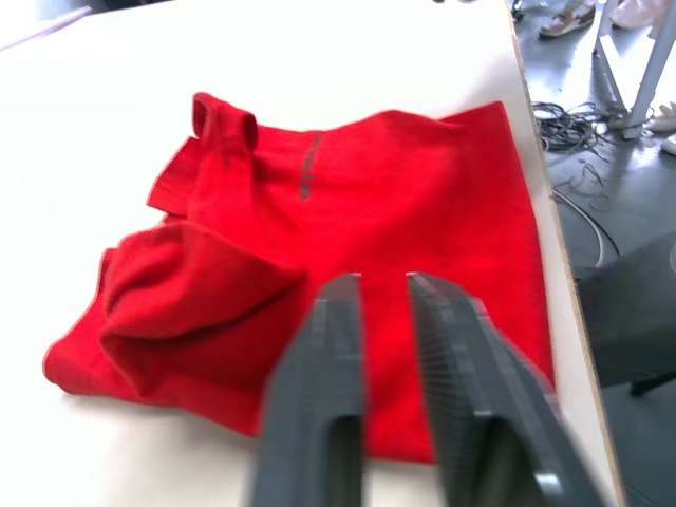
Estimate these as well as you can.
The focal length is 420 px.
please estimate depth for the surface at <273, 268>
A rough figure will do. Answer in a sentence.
The camera is separated from the surface at <273, 268> by 16 cm.
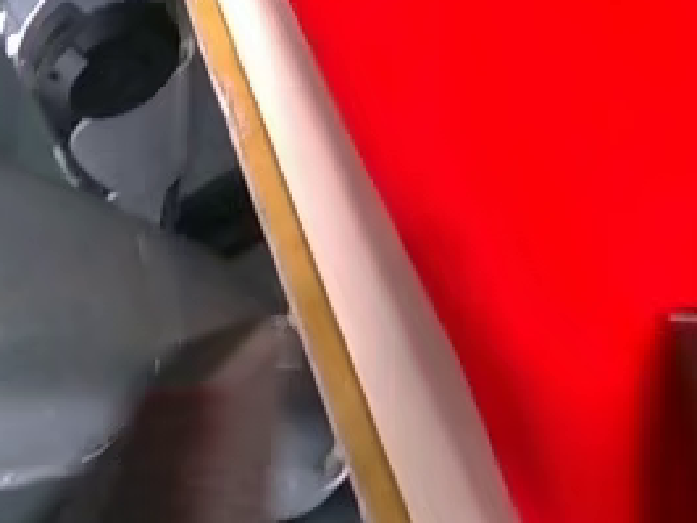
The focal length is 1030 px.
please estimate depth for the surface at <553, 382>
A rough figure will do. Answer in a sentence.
The camera is separated from the surface at <553, 382> by 10 cm.
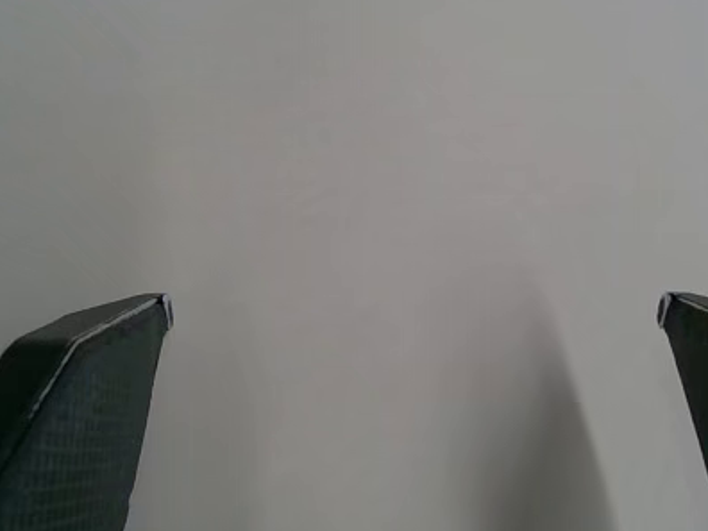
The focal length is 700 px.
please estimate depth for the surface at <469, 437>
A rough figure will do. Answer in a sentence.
The camera is separated from the surface at <469, 437> by 11 cm.
